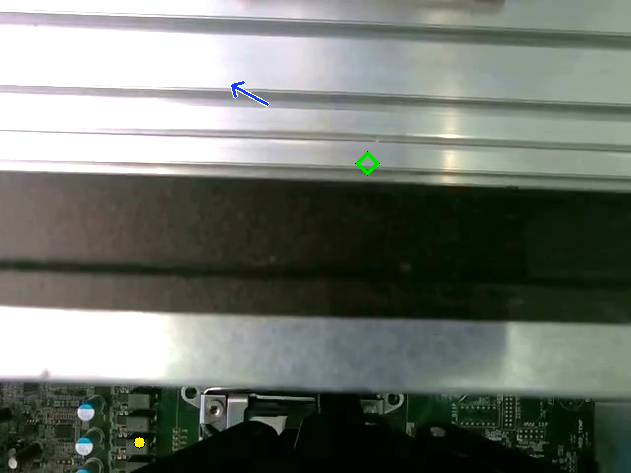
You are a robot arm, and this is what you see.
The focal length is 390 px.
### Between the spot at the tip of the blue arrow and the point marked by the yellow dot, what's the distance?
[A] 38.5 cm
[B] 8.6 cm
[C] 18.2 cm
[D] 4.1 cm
C

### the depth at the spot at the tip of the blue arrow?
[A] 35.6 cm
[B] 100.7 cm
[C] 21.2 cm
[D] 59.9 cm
C

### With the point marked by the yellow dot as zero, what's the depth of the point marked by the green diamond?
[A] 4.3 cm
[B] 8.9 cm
A

